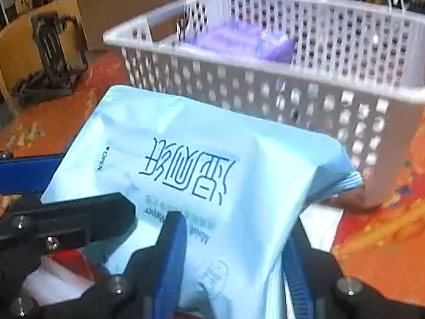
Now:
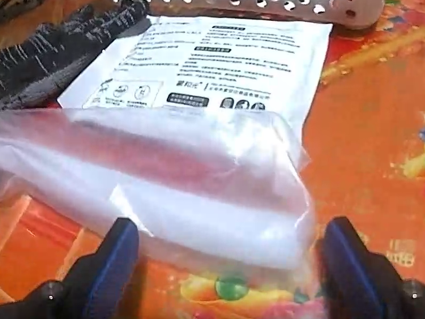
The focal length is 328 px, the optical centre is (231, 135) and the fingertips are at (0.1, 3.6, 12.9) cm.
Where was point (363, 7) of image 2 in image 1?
[373, 196]
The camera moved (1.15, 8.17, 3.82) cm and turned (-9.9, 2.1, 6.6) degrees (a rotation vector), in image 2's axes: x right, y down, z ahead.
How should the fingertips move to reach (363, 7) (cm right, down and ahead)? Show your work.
Same point in image 1: (373, 196)
Lens distortion: too large to triangulate
Depth ≈ 20.2 cm
Right of the camera ≈ 9.2 cm
Down from the camera ≈ -8.9 cm
From the fingertips = (right, down, depth) - fingertips = (9.2, -8.9, 20.2) - (0.1, 3.6, 12.9) = (9.1, -12.5, 7.3) cm
Is that point where the fingertips would close? no
